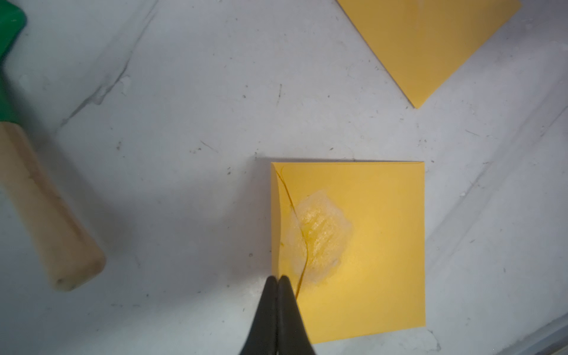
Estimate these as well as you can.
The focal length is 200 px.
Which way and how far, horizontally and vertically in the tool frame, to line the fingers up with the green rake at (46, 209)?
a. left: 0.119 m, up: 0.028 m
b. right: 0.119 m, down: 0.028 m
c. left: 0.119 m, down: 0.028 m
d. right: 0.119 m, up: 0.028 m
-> a
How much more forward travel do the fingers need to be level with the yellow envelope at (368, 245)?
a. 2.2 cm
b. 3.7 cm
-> b
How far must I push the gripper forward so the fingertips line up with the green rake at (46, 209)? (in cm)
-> 2.1 cm.
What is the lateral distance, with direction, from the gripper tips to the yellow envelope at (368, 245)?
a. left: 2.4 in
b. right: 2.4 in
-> b
